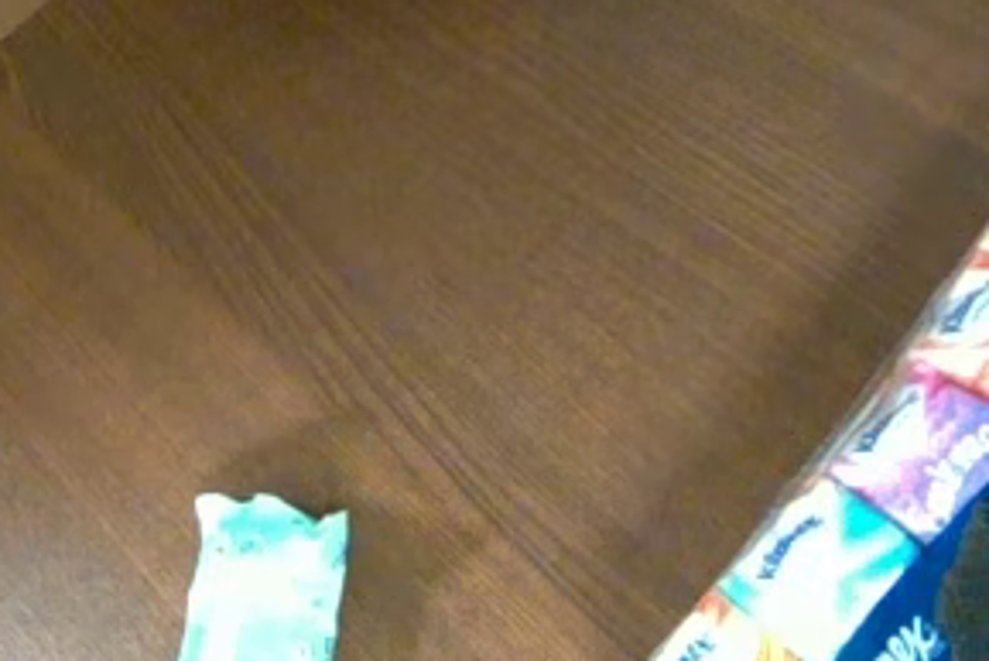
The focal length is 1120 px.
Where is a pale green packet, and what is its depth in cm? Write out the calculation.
Location: (254, 652)
Edges: (184, 636), (332, 659)
Size in the image = sqrt((332 - 184)^2 + (659 - 636)^2) = 150 px
Real size ≈ 5.4 cm
Depth = focal length * real size / size in the image = 1120 * 5.4 / 150 = 40.3 cm
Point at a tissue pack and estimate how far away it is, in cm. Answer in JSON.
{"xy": [922, 481], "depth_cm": 36.0}
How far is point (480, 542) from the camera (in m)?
0.433
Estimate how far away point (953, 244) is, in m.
0.468
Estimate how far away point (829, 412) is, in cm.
43.8
